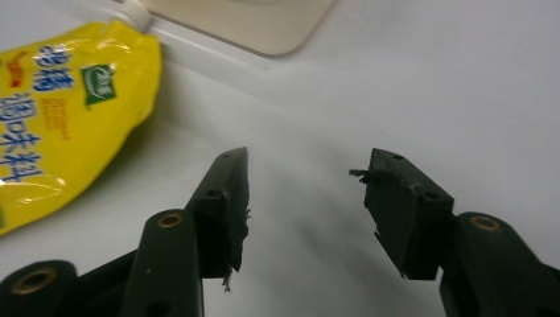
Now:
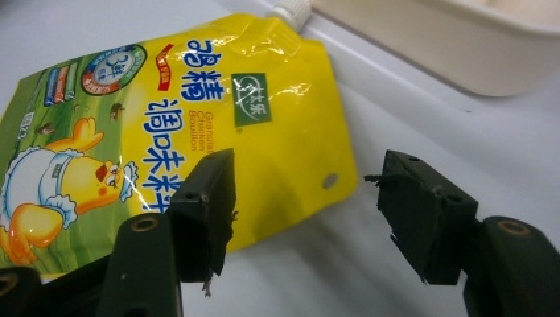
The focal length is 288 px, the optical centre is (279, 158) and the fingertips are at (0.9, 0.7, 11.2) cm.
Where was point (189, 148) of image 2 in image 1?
[44, 129]
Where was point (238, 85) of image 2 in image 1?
[86, 75]
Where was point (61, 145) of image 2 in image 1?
out of view
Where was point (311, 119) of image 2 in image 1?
[149, 91]
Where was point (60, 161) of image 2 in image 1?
out of view
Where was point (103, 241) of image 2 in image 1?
out of view
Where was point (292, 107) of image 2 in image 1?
[134, 85]
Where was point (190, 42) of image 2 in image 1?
[43, 48]
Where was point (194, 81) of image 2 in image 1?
[46, 76]
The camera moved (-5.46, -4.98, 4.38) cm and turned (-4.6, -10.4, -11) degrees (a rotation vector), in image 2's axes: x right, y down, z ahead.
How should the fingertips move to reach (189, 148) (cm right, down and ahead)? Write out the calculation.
Match in image 1: (44, 129)
Lens distortion: small
With the camera's turn undone = (44, 129) rotated by (4.6, 10.4, 11) degrees = (128, 75)
Parallax in y = 75 - 148 = -73 px
Pixels from centre = 75 - 158 = -83 px
Depth = (focal length × move down - pixels from centre × move ahead) / parallax = (288 × (-4.98) - (-83) × 4.38) / (-73) = (-1434.24 - (-363.54)) / (-73) = -1070.7 / (-73) = 14.7 cm
Right of the camera = (x - centre x) × depth / focal length = (189 - 279) × 14.7 / 288 = -4.6 cm
Down from the camera = (y - centre y) × depth / focal length = (148 - 158) × 14.7 / 288 = -0.5 cm
Offset = (right, down, depth) - fingertips = (-4.6, -0.5, 14.7) - (0.9, 0.7, 11.2) = (-5.5, -1.2, 3.5) cm
Would closing now pinch that exact spot? no
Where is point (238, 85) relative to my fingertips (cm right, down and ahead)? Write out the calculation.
Match in image 1: (86, 75)
Lens distortion: small
With the camera's turn undone = (86, 75) rotated by (4.6, 10.4, 11) degrees = (169, 30)
Parallax in x = 169 - 238 = -69 px
Pixels from centre = 169 - 279 = -110 px
Depth = (focal length × move right - pixels from centre × move ahead) / parallax = (288 × (-5.46) - (-110) × 4.38) / (-69) = (-1572.48 - (-481.8)) / (-69) = -1090.68 / (-69) = 15.8 cm
Right of the camera = (x - centre x) × depth / focal length = (238 - 279) × 15.8 / 288 = -2.2 cm
Down from the camera = (y - centre y) × depth / focal length = (85 - 158) × 15.8 / 288 = -4.0 cm
Offset = (right, down, depth) - fingertips = (-2.2, -4.0, 15.8) - (0.9, 0.7, 11.2) = (-3.1, -4.7, 4.6) cm
Would closing now pinch that exact spot? no
